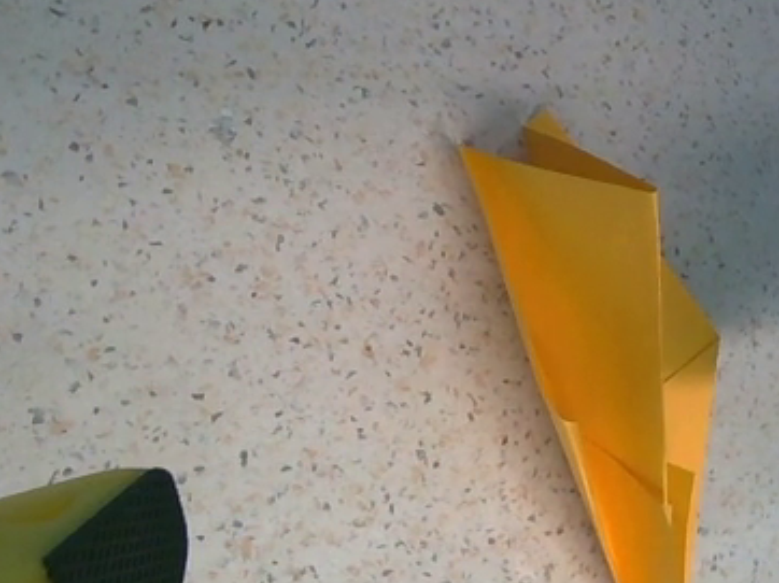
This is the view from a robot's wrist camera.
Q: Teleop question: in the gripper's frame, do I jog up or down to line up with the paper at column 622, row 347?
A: down
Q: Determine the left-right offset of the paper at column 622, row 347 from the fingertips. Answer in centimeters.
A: 3.0cm right
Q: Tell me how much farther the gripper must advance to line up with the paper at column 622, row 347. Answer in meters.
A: ~0.141m
